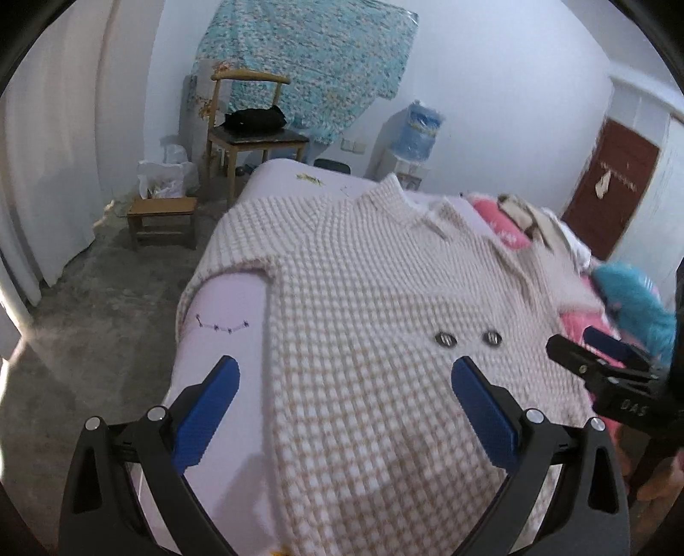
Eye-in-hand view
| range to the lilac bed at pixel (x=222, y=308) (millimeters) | 252 |
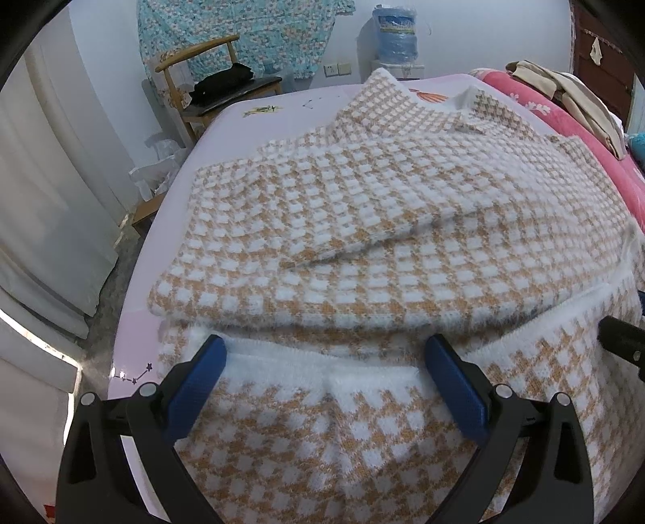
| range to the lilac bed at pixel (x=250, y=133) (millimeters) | 306 |
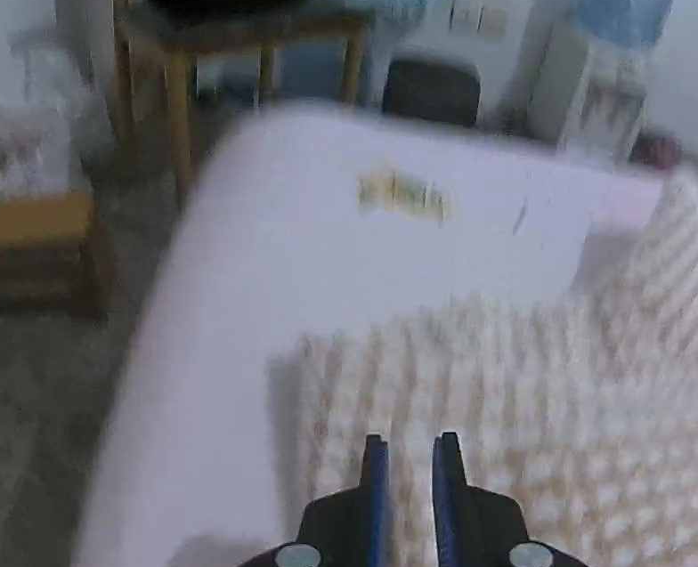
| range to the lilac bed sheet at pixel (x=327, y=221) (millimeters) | 321 |
